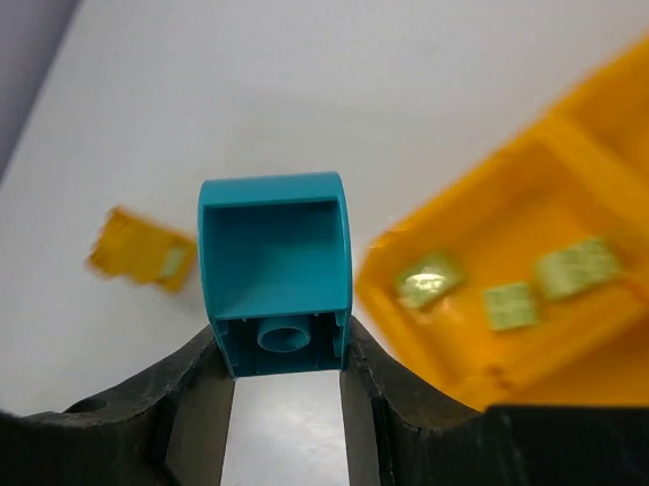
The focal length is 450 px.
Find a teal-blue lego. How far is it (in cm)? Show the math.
Location: (274, 232)
Edge pixels: (202, 280), (351, 269)
Size in the image = √((351 − 202)² + (280 − 269)²) = 149 px
True size ≈ 3.2 cm
Depth = focal length × true size ÷ size in the image = 450 × 3.2 ÷ 149 = 9.7 cm
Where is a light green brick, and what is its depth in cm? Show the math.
Location: (508, 303)
Edge pixels: (487, 311), (534, 301)
Size in the image = √((534 − 487)² + (311 − 301)²) = 48 px
True size ≈ 3.2 cm
Depth = focal length × true size ÷ size in the image = 450 × 3.2 ÷ 48 = 30.0 cm
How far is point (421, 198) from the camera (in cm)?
38.7
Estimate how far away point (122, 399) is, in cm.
7.9
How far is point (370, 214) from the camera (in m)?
0.404
